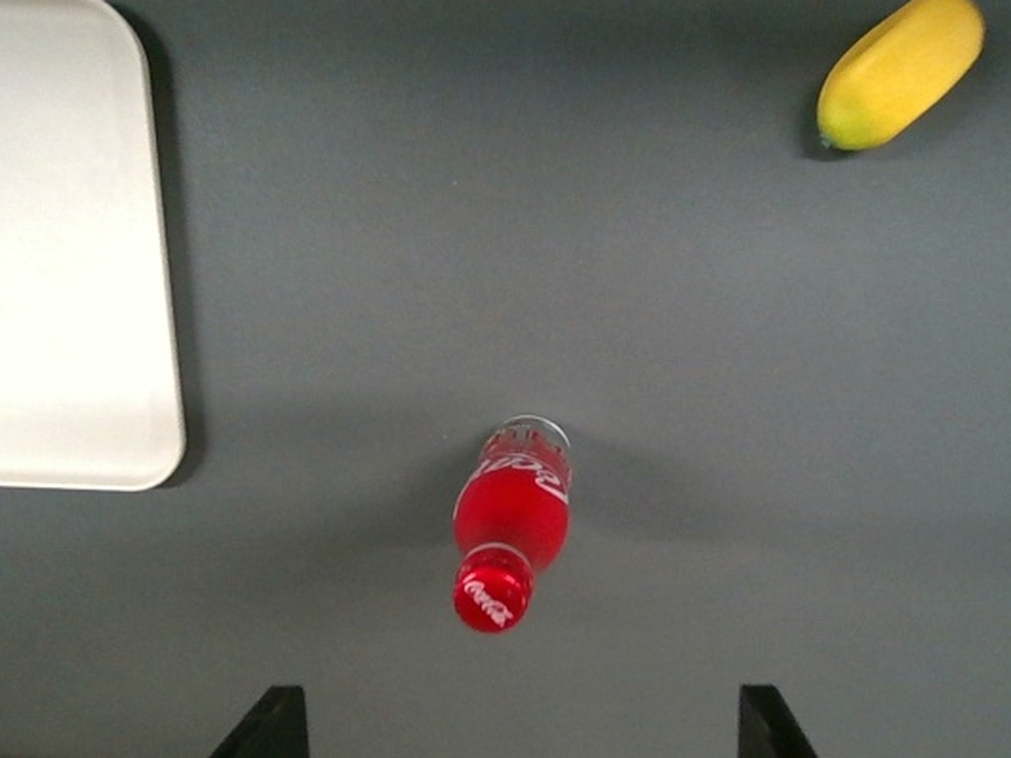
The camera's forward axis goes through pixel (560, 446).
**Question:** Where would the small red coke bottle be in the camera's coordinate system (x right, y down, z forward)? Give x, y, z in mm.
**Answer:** (-21, 25, 306)

